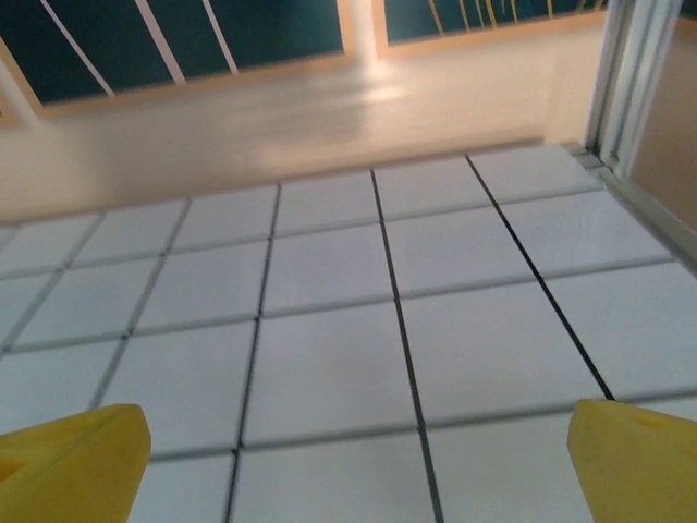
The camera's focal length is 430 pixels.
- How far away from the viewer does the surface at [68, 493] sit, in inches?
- 2.7 inches or so.
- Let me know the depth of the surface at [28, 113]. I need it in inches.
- It's about 17.0 inches away.
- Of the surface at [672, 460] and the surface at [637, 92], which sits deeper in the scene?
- The surface at [637, 92] sits farther back.
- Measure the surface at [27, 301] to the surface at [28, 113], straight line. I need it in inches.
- Just about 7.9 inches.
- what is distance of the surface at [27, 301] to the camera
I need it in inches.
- Around 14.5 inches.
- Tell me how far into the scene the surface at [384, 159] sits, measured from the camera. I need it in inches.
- Somewhere near 18.9 inches.
